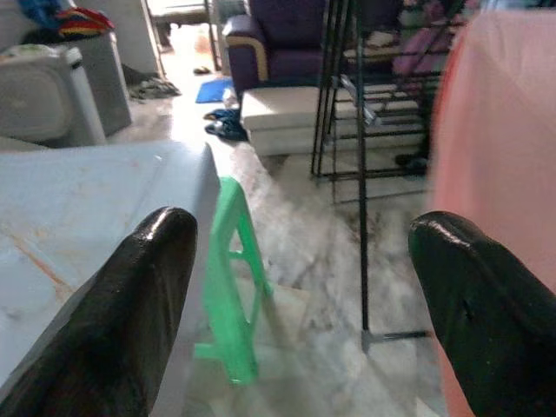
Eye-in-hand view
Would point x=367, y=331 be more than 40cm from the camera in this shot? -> Yes
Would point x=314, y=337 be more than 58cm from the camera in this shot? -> Yes
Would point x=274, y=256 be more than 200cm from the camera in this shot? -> No
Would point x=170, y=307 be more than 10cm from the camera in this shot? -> No
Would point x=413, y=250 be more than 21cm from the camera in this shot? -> No
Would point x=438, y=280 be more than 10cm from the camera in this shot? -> No
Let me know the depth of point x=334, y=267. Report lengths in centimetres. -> 106.9
